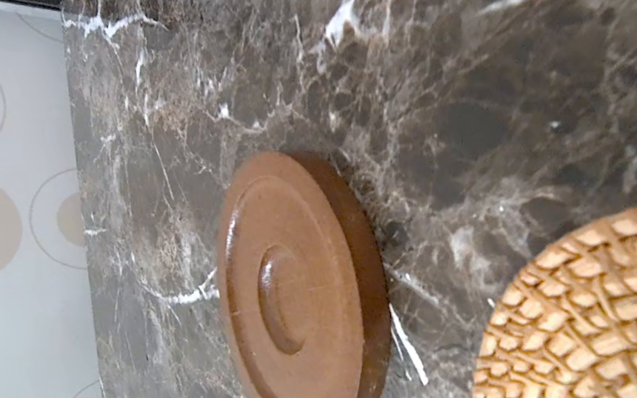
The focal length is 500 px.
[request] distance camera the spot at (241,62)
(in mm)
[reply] Depth: 235 millimeters.
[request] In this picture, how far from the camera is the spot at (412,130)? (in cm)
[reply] Around 14.5 centimeters.
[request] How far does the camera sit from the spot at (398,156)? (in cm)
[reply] 15.0 centimeters.
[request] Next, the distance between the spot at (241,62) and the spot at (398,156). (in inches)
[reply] The distance is about 4.3 inches.
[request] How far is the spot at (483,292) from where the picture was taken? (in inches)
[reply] I'd estimate 4.9 inches.
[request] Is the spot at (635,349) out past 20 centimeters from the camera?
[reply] Nope.
